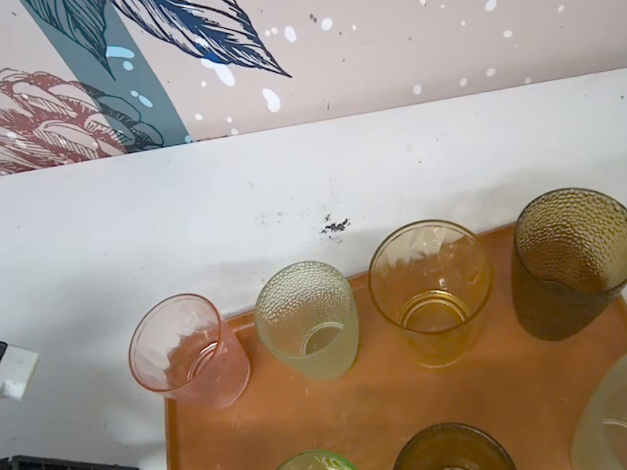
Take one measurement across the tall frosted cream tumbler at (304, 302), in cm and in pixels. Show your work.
True size ≈ 8.0 cm
Endpoints: (301, 262), (310, 376)
Size in the image = √((310 − 301)² + (376 − 262)²) = 114 px
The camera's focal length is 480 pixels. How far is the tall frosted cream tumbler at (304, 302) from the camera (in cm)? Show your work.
Distance = focal length × true size ÷ size in the image = 480 × 8.0 ÷ 114 = 33.7 cm
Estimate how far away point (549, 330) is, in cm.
35.1
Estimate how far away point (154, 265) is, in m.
0.493
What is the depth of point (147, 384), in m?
0.346
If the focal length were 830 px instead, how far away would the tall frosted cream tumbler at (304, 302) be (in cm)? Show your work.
Distance = focal length × true size ÷ size in the image = 830 × 8.0 ÷ 114 = 58.2 cm
